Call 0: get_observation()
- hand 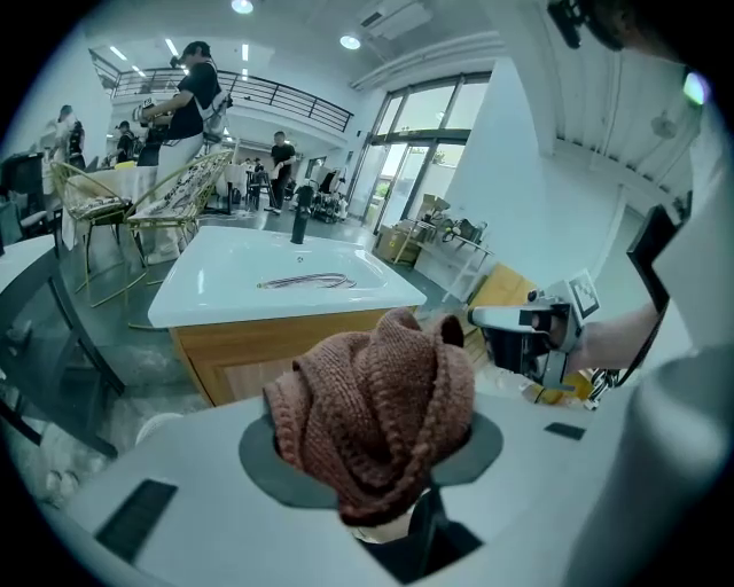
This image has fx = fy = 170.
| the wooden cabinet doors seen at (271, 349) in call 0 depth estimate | 1 foot |
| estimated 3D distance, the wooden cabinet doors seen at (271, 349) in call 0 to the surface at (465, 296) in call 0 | 8 feet |
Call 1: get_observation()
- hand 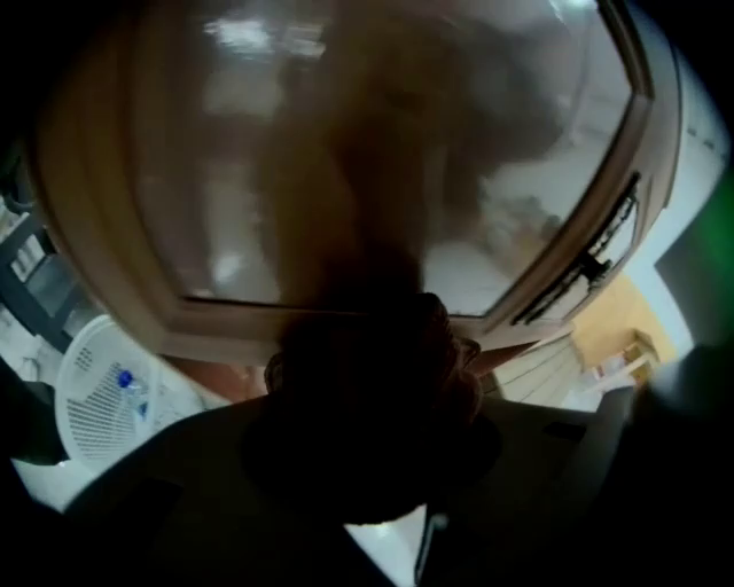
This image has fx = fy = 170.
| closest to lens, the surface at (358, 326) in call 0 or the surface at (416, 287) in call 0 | the surface at (358, 326) in call 0 |
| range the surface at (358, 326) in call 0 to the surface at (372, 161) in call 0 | 16 feet |
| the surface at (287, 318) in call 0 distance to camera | 1 foot |
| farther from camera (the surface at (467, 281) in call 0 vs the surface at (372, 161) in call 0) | the surface at (372, 161) in call 0 |
